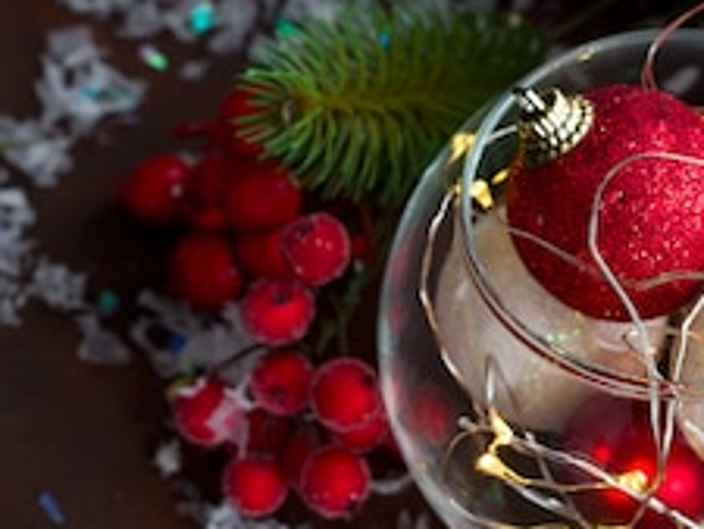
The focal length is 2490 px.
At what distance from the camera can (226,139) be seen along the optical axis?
0.77 metres

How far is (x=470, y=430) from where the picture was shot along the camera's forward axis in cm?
64

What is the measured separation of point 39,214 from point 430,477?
0.68 feet

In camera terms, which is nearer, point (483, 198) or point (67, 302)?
point (483, 198)

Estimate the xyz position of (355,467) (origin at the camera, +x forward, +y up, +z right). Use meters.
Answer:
(0.73, -0.06, 0.00)

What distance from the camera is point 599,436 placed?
62cm

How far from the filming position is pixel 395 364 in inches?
25.9

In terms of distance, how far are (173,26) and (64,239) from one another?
92 mm

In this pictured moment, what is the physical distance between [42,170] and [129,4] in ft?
0.24

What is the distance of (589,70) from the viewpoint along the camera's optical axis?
2.20ft

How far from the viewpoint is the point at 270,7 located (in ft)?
2.79

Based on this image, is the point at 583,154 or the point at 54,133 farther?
the point at 54,133

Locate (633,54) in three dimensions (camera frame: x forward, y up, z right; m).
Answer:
(0.67, 0.06, 0.08)

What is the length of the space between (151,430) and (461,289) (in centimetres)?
17

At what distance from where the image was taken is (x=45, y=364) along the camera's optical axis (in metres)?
0.78

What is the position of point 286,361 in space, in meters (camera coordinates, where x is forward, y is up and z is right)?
(0.74, -0.03, -0.02)

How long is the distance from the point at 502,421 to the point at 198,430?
14 centimetres

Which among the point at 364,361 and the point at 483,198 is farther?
the point at 364,361

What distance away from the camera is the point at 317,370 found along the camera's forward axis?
2.44 feet

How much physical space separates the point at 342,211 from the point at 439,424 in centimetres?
15

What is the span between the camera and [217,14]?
85 cm
